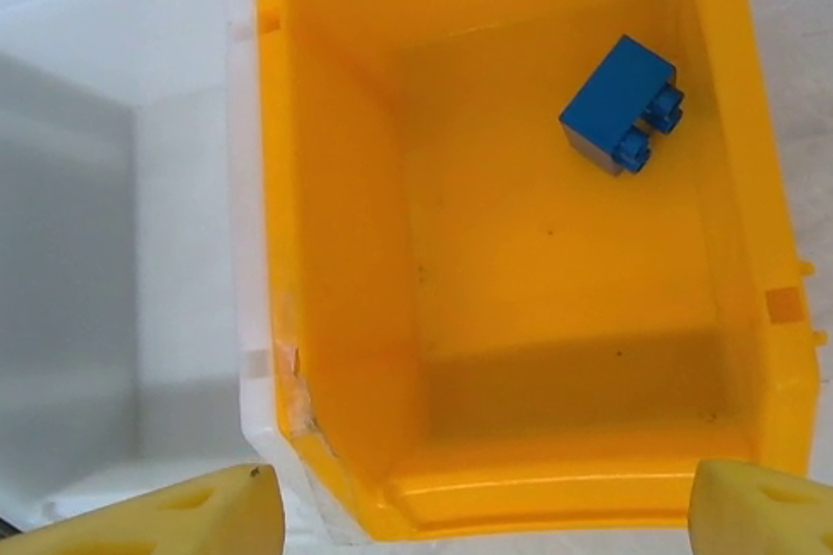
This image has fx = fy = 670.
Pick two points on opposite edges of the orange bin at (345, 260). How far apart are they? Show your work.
True size ≈ 13.1 cm
Edge pixels: (233, 200), (778, 170)
Size in the image = √((778 − 233)² + (200 − 170)²) = 546 px
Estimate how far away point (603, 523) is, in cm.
17.7
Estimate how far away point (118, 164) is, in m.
0.276
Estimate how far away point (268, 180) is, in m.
0.172
